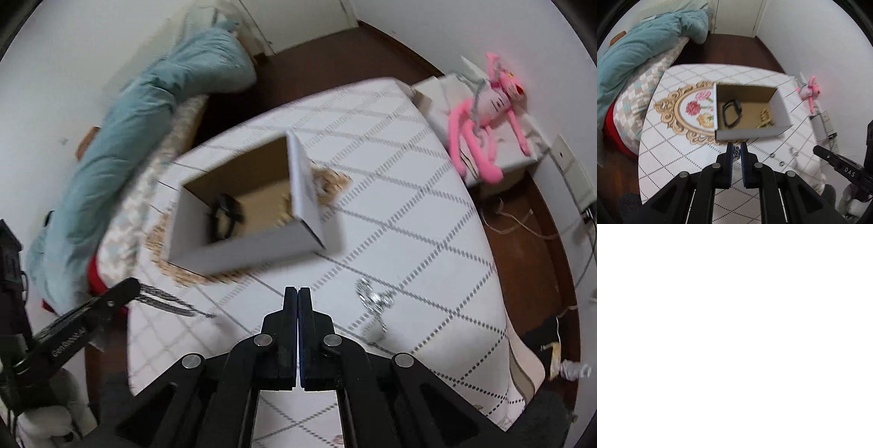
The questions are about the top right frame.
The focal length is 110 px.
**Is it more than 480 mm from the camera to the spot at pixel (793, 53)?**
Yes

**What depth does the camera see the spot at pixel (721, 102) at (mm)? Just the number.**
298

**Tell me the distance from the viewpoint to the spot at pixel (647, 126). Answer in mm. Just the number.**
220

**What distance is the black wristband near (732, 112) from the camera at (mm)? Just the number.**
290

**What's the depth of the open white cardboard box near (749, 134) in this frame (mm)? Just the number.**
232

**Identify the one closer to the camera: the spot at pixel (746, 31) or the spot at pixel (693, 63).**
spot at pixel (693, 63)

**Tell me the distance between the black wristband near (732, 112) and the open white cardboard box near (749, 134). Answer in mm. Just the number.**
87

